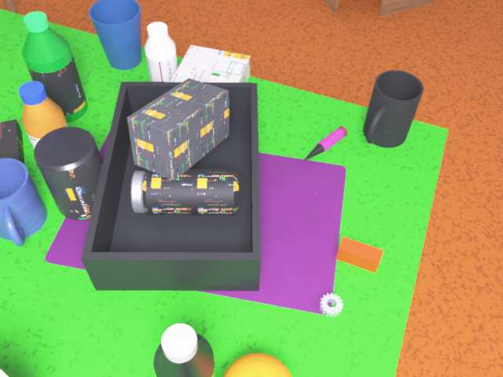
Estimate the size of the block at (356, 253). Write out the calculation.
True size ≈ 5.2 cm
Opposite edges: (339, 247), (379, 261)
Apparent size = √((379 - 339)² + (261 - 247)²) = 42 px
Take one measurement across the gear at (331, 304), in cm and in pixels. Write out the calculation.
True size ≈ 2.7 cm
Opposite edges: (319, 302), (342, 307)
Apparent size = √((342 - 319)² + (307 - 302)²) = 24 px
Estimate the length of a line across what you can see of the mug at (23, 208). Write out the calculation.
True size ≈ 10.0 cm
Opposite edges: (23, 164), (23, 244)
Apparent size = 244 - 164 = 80 px
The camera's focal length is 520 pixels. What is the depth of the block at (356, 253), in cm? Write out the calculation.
Distance = focal length · true size / apparent size = 520 · 5.2 / 42 = 64.4 cm
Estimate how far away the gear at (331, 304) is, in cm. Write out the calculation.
Distance = focal length · true size / apparent size = 520 · 2.7 / 24 = 58.5 cm
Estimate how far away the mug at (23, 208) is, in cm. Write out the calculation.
Distance = focal length · true size / apparent size = 520 · 10.0 / 80 = 65.0 cm
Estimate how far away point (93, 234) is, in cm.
59.6
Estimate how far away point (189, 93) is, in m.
0.690
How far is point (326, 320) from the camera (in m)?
0.615
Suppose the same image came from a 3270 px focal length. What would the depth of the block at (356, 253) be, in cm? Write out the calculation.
Distance = focal length · true size / apparent size = 3270 · 5.2 / 42 = 404.9 cm
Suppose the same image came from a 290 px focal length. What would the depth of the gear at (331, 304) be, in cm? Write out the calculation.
Distance = focal length · true size / apparent size = 290 · 2.7 / 24 = 32.6 cm
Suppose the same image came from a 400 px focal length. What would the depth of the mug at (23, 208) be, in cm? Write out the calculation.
Distance = focal length · true size / apparent size = 400 · 10.0 / 80 = 50.0 cm
